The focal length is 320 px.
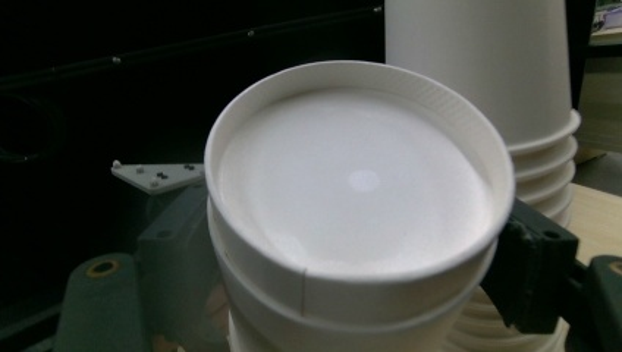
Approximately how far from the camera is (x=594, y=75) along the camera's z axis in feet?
4.536

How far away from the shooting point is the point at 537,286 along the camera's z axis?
70 mm

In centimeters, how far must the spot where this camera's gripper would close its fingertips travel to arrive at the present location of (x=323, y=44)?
126.6

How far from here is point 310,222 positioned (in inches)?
2.92

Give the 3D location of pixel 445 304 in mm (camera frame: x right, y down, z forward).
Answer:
(26, 25, 62)

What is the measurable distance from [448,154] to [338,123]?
3.1 cm

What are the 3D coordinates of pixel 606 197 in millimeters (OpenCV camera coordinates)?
(410, 30, 438)

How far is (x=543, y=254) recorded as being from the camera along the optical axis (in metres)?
0.067

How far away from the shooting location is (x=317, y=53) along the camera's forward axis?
4.152ft

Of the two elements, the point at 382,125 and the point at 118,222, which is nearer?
the point at 382,125

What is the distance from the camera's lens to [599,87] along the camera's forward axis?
1.381 metres

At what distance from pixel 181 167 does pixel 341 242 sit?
0.203 metres

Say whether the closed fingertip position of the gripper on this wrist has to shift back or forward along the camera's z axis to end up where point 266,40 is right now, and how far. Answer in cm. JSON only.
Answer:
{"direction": "forward", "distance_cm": 108.2}

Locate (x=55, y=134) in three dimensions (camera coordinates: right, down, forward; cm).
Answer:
(-86.6, -14.1, 107.3)

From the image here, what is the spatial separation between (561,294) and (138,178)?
240 millimetres

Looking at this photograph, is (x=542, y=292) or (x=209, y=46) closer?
(x=542, y=292)

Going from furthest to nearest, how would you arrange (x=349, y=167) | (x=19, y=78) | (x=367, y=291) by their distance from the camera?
(x=19, y=78), (x=349, y=167), (x=367, y=291)

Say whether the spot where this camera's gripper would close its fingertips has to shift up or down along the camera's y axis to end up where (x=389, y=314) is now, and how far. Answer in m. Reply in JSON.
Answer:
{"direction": "down", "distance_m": 0.019}

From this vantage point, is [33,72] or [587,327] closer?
[587,327]

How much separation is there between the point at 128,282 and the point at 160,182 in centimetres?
18.2

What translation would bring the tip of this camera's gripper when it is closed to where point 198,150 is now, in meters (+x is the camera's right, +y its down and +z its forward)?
(-0.447, -0.106, 1.139)

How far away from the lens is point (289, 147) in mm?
86

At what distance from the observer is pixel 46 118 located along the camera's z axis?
105.0 centimetres

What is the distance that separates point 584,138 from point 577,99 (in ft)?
0.974

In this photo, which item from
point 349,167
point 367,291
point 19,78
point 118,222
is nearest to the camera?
point 367,291

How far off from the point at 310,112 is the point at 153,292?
0.199 ft

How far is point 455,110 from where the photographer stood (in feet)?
0.286
